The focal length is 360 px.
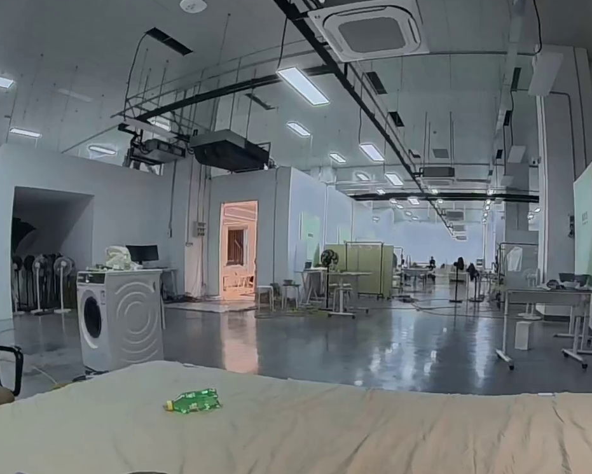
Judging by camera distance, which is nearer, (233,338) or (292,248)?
(233,338)

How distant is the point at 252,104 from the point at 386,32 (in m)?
5.28

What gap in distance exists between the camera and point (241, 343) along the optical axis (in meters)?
4.24

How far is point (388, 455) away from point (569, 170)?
6.26 m

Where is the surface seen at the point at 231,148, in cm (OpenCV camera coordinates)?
(-139.4, -184.5, 749.2)

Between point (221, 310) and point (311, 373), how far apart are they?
4.01 meters

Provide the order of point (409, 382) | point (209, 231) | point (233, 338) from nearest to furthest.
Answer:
point (409, 382) → point (233, 338) → point (209, 231)

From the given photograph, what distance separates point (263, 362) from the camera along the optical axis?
337.2cm

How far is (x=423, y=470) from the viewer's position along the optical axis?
586 mm

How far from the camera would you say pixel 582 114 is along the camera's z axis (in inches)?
188.96

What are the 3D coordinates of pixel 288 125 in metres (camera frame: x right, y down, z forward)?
(-0.257, -2.586, 8.261)

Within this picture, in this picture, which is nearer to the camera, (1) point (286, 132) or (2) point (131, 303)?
(2) point (131, 303)

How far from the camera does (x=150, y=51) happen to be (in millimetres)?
6715

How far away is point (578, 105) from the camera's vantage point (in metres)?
4.84

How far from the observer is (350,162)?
27.558 ft

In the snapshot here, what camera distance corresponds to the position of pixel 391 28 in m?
3.25

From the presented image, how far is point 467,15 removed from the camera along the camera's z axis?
16.227 ft

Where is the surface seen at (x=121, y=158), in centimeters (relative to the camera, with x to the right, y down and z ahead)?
(-415.7, -191.9, 799.1)

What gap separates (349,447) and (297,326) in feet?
14.85

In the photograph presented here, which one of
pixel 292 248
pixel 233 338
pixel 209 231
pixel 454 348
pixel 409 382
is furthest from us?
pixel 209 231

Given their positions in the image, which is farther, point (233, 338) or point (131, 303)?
point (233, 338)

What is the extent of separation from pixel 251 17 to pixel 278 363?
5.61 meters

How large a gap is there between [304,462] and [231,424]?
0.924ft
